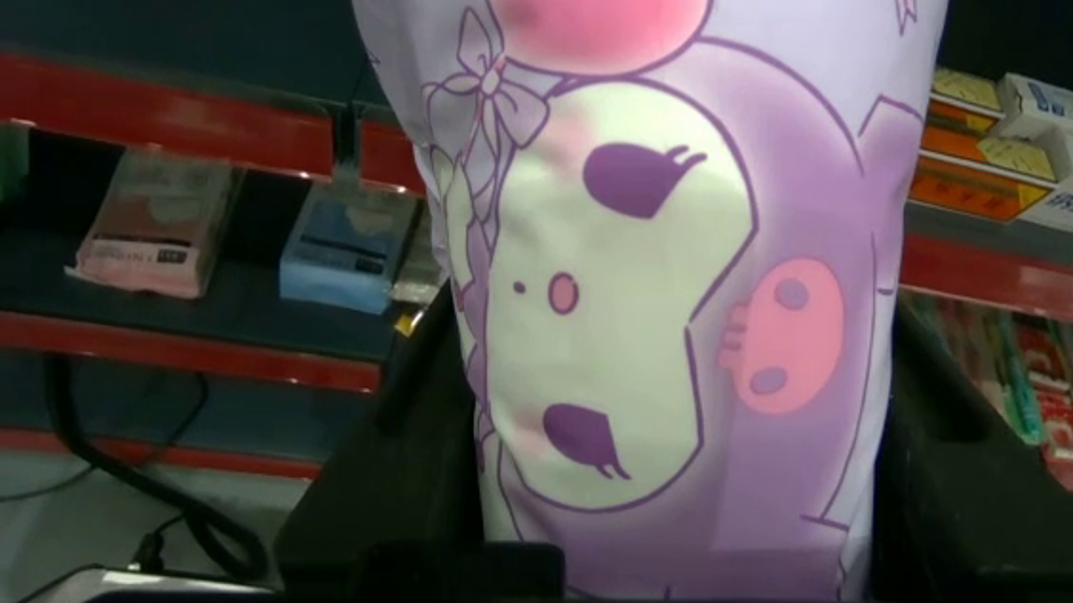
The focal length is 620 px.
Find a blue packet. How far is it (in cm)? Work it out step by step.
Pixel: (343, 242)
Edge pixels: (292, 234), (399, 259)
Size in pixels = sqrt((399 - 292)^2 + (259 - 234)^2) = 110 px
Real size: about 12.0 cm
Depth = focal length * real size / size in pixels = 620 * 12.0 / 110 = 67.6 cm
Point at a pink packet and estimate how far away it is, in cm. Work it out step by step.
Pixel: (156, 217)
Edge pixels: (102, 205), (217, 239)
Size in pixels = sqrt((217 - 102)^2 + (239 - 205)^2) = 120 px
Real size: about 12.6 cm
Depth = focal length * real size / size in pixels = 620 * 12.6 / 120 = 65.1 cm
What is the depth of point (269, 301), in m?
0.70
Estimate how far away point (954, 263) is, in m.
0.40
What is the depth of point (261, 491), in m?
1.04
